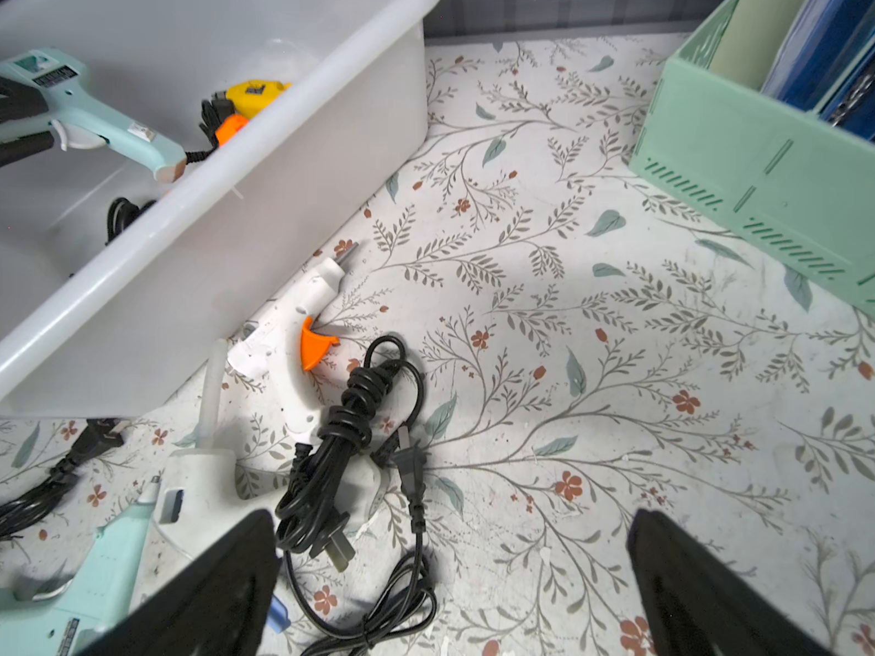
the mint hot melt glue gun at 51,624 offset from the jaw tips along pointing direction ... 61 millimeters.
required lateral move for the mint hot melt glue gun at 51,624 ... Left.
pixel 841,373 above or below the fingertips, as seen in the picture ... Above.
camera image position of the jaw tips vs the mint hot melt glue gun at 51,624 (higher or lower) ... Higher.
